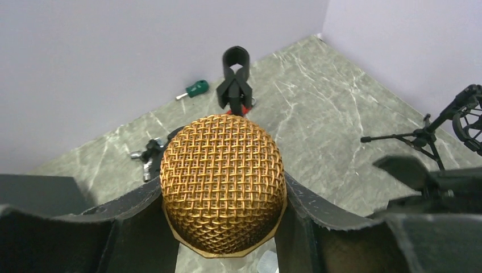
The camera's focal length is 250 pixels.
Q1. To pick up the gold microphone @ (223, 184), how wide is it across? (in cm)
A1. about 4.9 cm

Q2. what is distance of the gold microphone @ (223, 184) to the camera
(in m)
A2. about 0.090 m

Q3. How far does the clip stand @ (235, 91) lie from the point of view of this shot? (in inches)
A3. about 14.2 in

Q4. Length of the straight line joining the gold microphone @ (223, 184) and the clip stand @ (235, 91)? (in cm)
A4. about 28.4 cm

